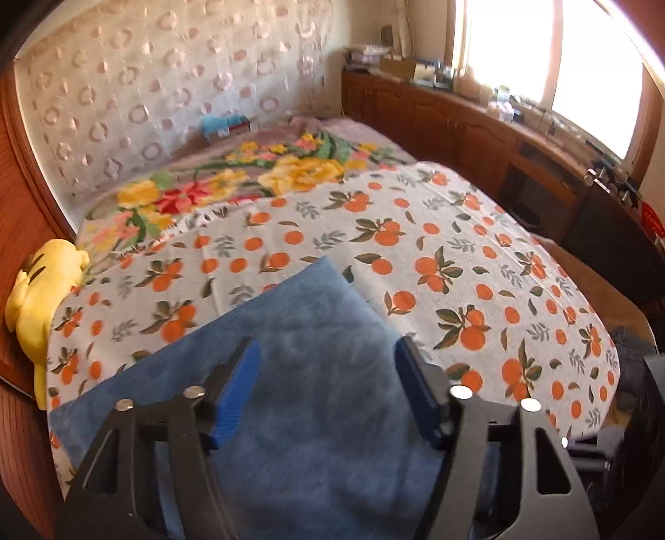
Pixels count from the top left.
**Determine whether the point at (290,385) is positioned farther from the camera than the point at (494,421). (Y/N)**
Y

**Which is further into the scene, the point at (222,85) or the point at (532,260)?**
The point at (222,85)

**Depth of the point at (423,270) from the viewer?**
~254 mm

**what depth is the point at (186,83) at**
~1103 mm

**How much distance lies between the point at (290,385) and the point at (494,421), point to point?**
~118 mm

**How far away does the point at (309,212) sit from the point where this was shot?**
~304 mm

